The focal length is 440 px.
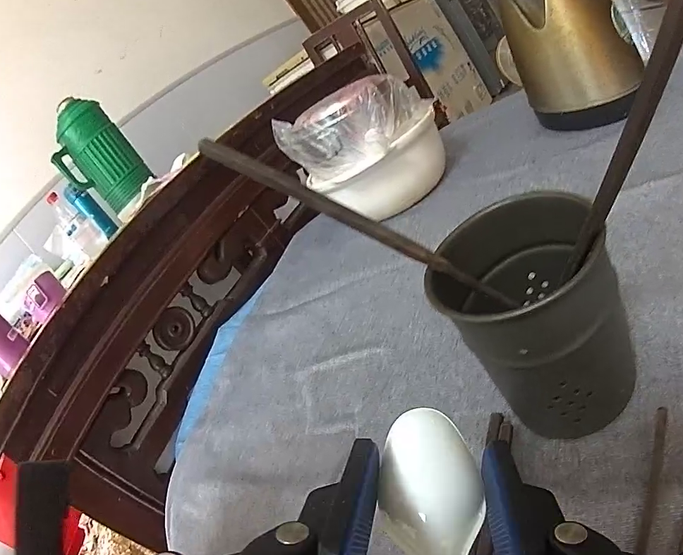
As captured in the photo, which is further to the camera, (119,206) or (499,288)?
(119,206)

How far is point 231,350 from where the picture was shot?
516mm

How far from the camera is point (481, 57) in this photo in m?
2.451

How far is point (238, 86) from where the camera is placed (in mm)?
1933

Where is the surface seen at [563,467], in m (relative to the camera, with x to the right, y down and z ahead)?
(0.106, 0.092, 0.177)

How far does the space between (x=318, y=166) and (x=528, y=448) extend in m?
0.394

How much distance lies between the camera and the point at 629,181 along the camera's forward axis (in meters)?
0.301

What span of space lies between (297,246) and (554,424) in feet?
1.640

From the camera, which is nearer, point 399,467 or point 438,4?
point 399,467

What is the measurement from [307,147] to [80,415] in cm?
41.5

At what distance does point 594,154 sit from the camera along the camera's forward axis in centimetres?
36.3

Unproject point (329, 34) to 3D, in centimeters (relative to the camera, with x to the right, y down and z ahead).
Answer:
(-9.2, -96.3, 153.1)

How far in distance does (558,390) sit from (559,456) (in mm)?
48

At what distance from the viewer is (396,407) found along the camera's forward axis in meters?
0.283

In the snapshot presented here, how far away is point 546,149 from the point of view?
424 millimetres

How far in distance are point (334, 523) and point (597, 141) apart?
439 millimetres

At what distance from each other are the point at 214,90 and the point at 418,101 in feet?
5.383

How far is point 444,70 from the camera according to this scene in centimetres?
207.1

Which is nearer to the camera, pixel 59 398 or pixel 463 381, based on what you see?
pixel 463 381

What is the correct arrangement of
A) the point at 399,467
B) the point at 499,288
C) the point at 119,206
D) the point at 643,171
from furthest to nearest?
1. the point at 119,206
2. the point at 643,171
3. the point at 499,288
4. the point at 399,467

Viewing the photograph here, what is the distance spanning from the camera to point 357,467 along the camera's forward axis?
0.105m

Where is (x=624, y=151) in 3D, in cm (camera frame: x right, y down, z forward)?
(8.7, -4.4, 11.3)

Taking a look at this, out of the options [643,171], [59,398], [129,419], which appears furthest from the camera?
[129,419]
